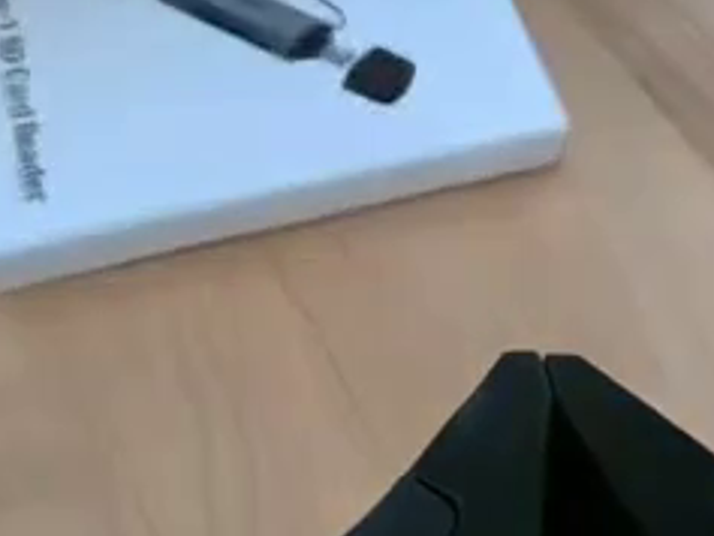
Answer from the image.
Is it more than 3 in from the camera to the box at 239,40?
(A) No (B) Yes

B

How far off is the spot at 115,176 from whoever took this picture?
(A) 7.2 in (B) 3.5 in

A

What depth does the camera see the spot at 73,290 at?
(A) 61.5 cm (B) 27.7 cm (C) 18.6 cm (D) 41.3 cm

C

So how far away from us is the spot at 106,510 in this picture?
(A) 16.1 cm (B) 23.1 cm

A

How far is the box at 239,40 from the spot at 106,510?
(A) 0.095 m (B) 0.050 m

A

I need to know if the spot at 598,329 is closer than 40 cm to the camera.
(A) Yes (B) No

A

